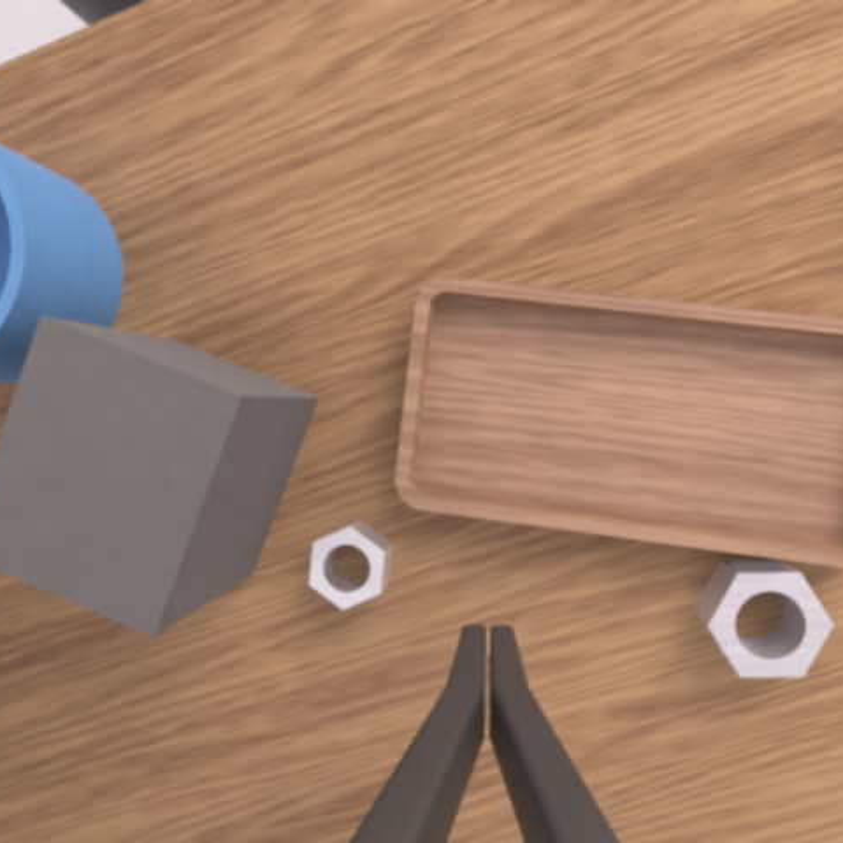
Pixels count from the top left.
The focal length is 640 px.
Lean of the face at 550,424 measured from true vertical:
90°
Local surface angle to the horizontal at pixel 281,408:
90°
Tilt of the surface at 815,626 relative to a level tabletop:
1°
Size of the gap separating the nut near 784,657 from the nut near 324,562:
8.2cm
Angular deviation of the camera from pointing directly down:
10°
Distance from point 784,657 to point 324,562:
11.8cm
